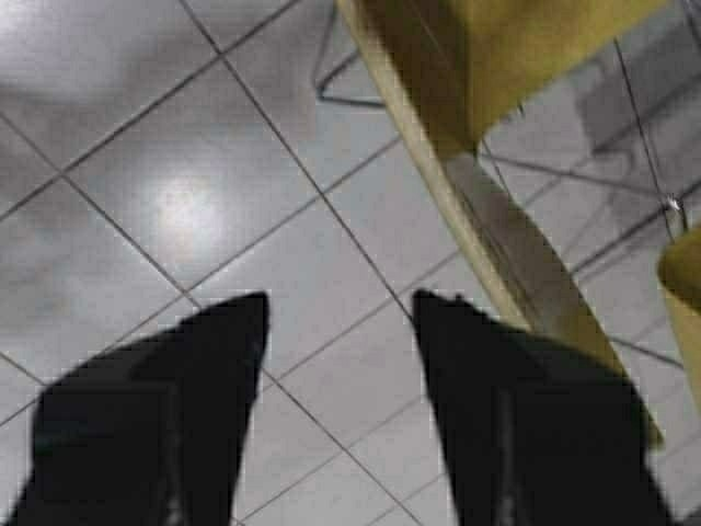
Looking through the camera, pixel <64, 363> is about 1.133 m away.
A straight line from pixel <26, 161> to pixel <18, 66> would be 0.126 m long.
Going straight from pixel <284, 155> to pixel <152, 278> covers 0.279 m.
A straight line from pixel <34, 315> to pixel <101, 339> would be 0.107 m long.
Looking through the camera, pixel <26, 161> is about 0.955 m away.
Of pixel <34, 315> and pixel <18, 66>, the one farther from the camera is pixel <34, 315>.
